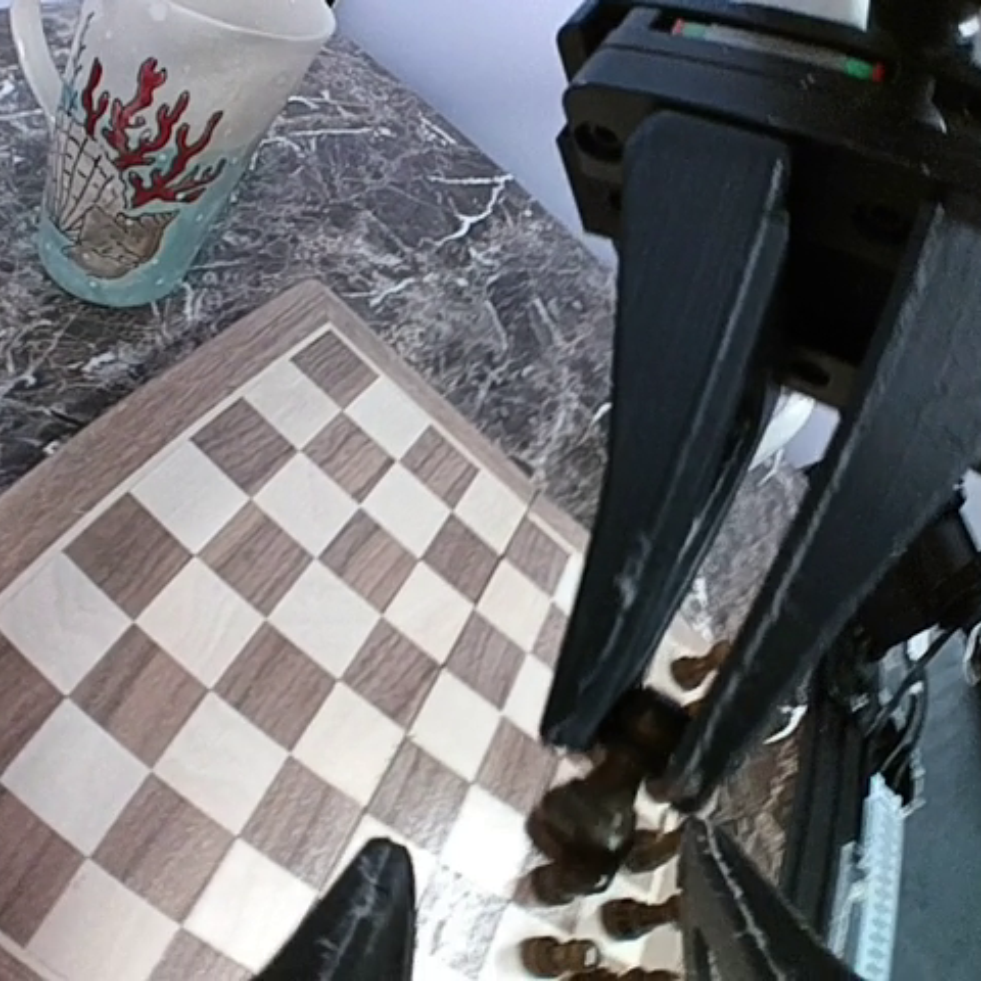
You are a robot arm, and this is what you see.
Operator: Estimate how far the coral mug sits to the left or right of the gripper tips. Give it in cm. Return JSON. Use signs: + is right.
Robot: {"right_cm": -11.9}
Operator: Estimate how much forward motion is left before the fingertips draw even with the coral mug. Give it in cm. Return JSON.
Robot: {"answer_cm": 15.2}
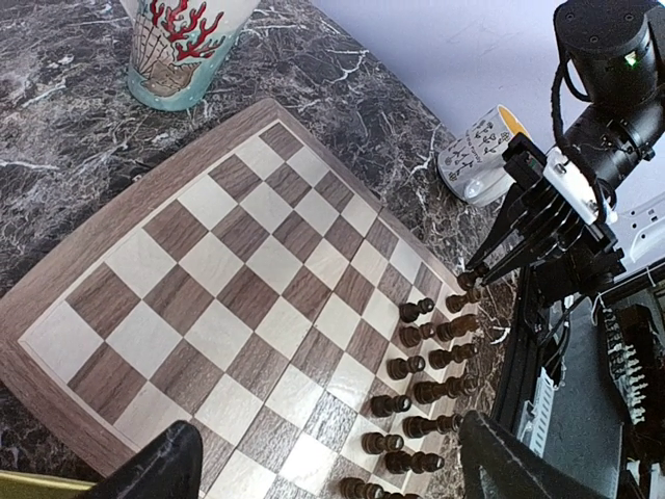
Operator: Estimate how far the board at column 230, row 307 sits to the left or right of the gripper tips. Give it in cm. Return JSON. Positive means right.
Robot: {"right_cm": -5.7}
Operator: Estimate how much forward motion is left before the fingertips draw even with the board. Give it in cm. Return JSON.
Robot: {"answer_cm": 10.6}
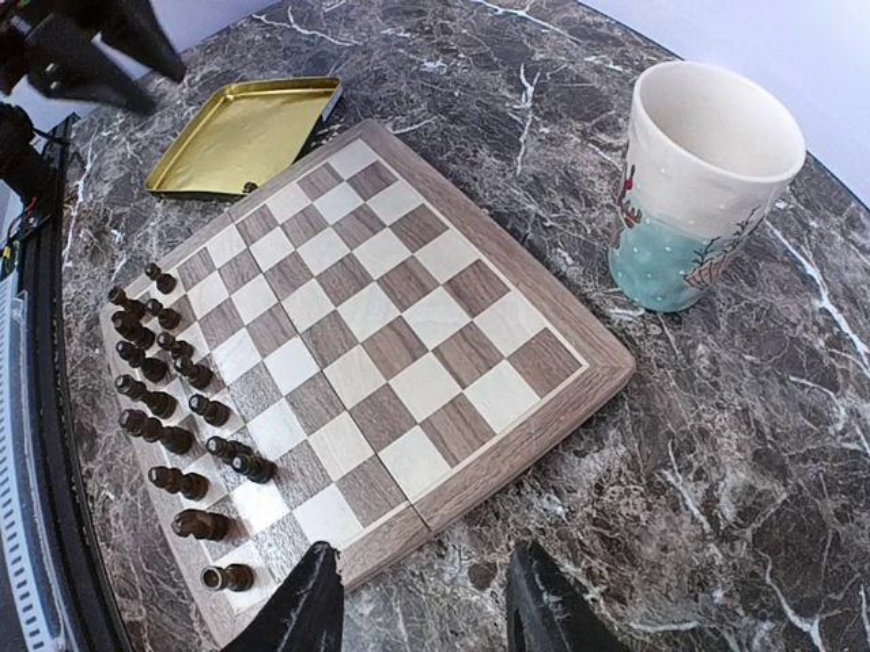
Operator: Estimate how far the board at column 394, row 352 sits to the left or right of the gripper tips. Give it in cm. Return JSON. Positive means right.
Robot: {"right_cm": -1.7}
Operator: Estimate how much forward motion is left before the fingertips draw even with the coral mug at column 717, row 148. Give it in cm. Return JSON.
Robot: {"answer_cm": 18.3}
